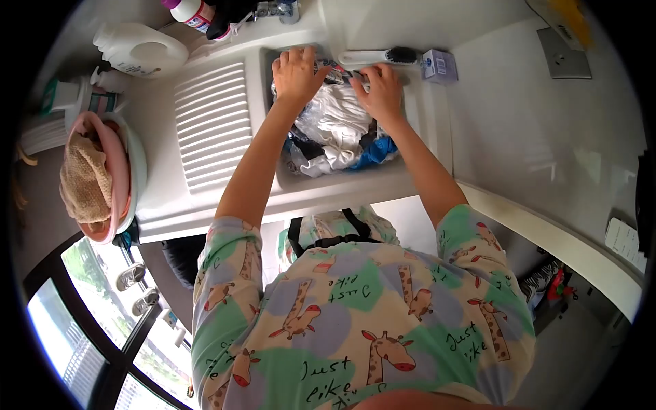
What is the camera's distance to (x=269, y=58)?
1.455ft

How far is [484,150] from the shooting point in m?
0.387

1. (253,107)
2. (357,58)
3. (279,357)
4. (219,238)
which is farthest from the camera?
(253,107)

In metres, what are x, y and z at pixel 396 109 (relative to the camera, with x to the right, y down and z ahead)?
(0.131, -0.195, 0.388)

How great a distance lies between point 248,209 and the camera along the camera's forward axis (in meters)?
0.298

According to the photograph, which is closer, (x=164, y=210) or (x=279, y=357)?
(x=279, y=357)

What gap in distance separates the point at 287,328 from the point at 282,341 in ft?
0.055

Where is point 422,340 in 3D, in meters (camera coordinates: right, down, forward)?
(0.086, 0.130, 0.157)

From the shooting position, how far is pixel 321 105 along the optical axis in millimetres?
474

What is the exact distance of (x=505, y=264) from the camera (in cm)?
21.1

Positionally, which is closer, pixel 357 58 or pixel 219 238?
pixel 219 238

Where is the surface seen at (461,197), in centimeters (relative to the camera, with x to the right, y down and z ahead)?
(23.6, -1.2, 33.6)

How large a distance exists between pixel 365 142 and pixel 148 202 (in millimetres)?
661

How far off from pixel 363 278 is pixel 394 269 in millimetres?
42

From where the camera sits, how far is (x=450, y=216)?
1.016 ft

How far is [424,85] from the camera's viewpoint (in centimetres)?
44.1

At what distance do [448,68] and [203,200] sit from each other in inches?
27.06

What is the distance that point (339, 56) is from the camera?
38.7 centimetres

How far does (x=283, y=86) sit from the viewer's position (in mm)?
342

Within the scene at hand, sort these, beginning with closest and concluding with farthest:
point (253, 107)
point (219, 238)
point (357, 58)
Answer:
point (219, 238) < point (357, 58) < point (253, 107)

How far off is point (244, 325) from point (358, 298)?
0.424ft

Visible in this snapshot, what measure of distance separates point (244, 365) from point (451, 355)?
189mm

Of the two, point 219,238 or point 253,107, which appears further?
point 253,107
